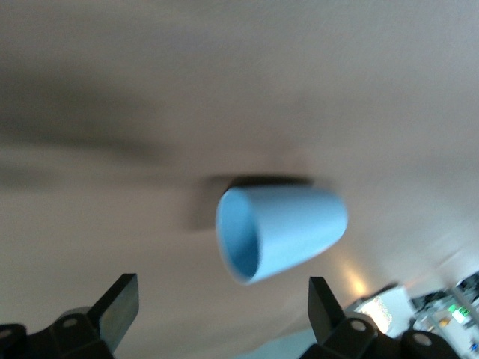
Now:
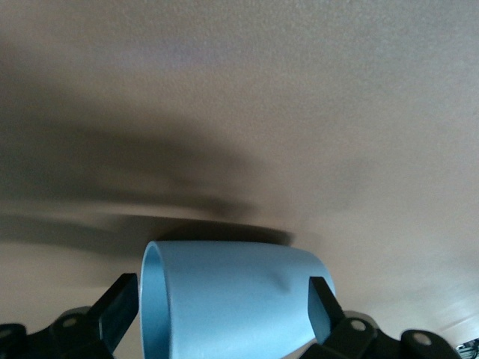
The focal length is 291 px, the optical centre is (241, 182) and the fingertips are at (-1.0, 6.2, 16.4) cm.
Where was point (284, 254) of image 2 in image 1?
[311, 192]
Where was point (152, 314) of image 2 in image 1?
[234, 235]
